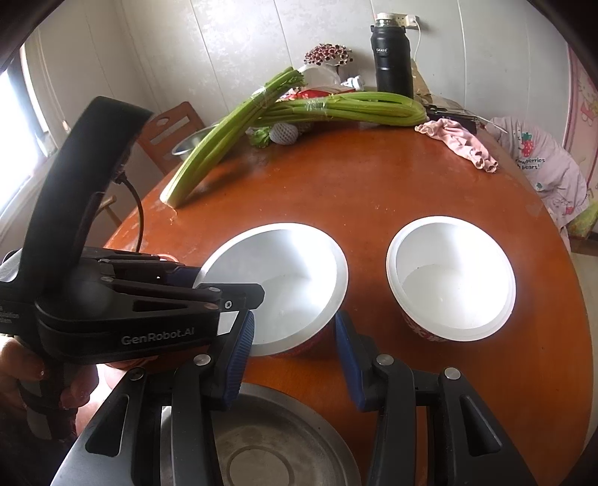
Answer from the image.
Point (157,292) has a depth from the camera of 3.7 in.
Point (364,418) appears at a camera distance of 5.2 in.
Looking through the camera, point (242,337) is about 3.8 in away.
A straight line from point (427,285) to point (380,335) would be 2.5 in long.
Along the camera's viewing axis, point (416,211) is 9.9 in out.
